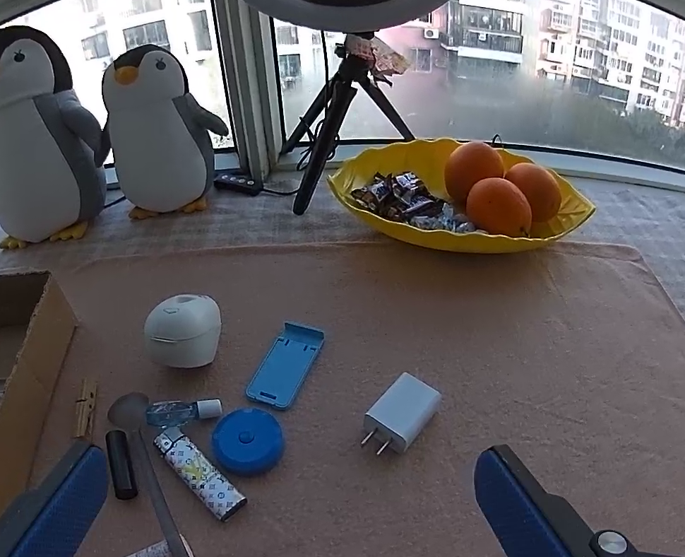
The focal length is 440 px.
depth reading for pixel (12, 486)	22.1 centimetres.
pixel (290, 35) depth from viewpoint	49.8 centimetres.
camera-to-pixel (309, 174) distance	49.2 centimetres.
